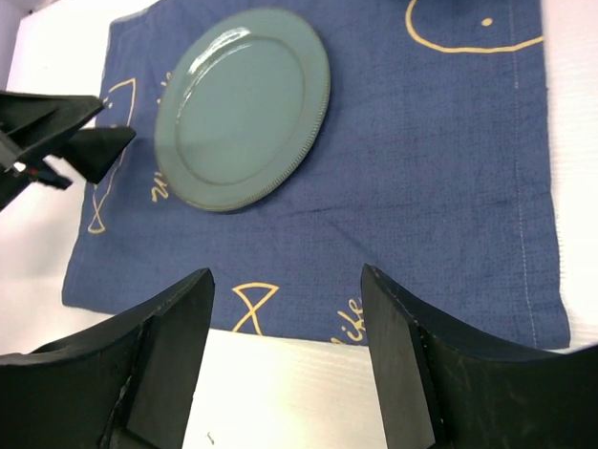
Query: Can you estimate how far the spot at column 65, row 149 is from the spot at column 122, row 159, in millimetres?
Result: 77 millimetres.
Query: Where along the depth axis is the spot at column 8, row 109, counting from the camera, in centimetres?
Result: 32.2 centimetres.
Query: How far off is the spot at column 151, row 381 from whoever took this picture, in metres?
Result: 0.088 metres.
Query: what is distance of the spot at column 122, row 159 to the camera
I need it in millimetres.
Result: 472 millimetres.
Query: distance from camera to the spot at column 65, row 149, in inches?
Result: 15.8 inches.
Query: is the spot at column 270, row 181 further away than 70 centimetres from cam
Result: No.
